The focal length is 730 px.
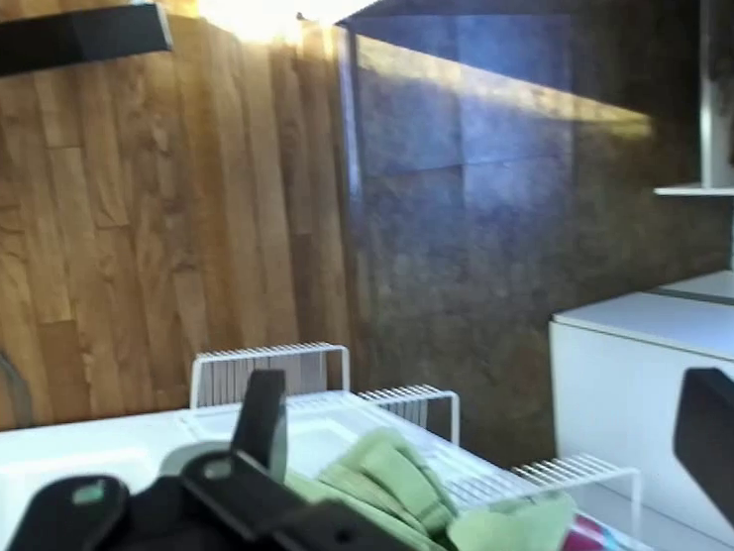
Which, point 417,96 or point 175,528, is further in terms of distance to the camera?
point 417,96

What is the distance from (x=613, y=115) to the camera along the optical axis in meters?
1.60

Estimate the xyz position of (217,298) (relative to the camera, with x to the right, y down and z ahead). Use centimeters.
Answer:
(-27.7, 4.4, 133.6)

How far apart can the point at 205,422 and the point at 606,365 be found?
2.729 feet

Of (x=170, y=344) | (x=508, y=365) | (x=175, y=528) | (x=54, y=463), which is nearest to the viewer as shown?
(x=175, y=528)

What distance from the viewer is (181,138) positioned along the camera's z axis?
4.207 ft

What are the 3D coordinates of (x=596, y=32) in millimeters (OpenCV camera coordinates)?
(476, -504, 1551)

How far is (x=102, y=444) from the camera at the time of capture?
108.9cm

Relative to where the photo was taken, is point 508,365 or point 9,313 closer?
point 9,313

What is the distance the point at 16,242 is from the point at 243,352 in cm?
43.2

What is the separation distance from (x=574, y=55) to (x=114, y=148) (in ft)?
3.08

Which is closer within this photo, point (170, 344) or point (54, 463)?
point (54, 463)

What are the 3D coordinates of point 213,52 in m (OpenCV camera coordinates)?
(-0.271, -0.392, 1.291)

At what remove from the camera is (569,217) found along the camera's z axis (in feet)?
5.23

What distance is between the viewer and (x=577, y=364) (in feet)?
5.17

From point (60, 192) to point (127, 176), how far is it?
11.1cm

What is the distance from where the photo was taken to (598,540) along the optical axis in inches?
26.82

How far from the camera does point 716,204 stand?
1.76m

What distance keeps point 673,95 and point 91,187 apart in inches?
49.00

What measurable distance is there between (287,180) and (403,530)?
36.01 inches

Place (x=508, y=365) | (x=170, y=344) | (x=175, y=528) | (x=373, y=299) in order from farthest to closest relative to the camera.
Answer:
(x=508, y=365), (x=373, y=299), (x=170, y=344), (x=175, y=528)

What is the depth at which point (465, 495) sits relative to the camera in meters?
0.65

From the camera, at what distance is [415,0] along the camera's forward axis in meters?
1.40
